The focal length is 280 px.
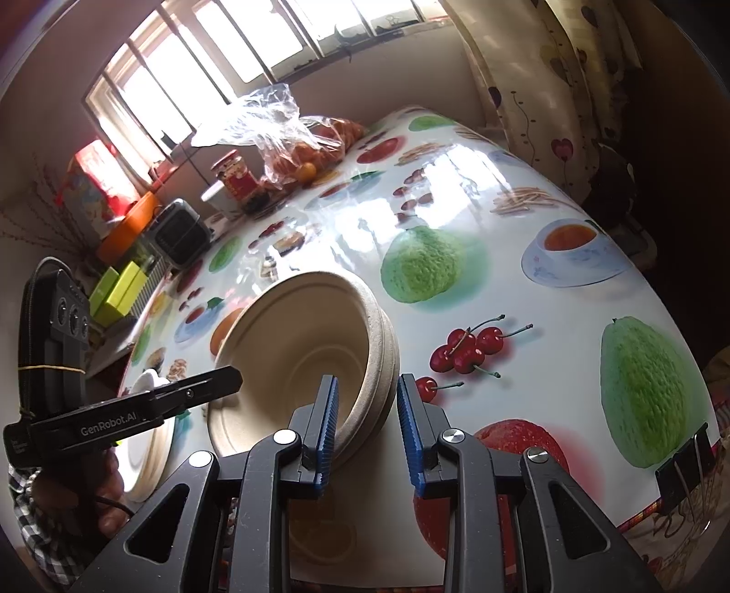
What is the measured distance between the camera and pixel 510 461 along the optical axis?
0.067 metres

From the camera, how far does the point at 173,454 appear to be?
22.2cm

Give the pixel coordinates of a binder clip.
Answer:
[685, 461]

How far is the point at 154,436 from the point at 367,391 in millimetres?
264

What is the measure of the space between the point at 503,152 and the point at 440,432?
1.102 feet

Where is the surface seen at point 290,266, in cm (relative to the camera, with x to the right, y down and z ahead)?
(-8.6, -5.1, 32.0)

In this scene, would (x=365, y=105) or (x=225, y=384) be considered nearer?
(x=225, y=384)

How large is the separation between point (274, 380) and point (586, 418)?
0.198 meters

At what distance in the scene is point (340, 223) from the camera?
1.082 feet

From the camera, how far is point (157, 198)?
2.284ft

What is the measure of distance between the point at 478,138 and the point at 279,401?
39.7cm

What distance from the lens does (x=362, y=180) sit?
38.3cm

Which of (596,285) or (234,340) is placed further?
(234,340)

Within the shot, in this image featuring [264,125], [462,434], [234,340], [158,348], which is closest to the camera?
[462,434]

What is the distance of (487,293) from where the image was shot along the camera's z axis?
7.11 inches

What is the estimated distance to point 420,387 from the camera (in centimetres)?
16.7

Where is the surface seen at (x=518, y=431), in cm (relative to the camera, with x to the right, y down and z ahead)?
(8.1, 6.4, 12.2)

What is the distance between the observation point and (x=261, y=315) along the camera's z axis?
19.0 cm
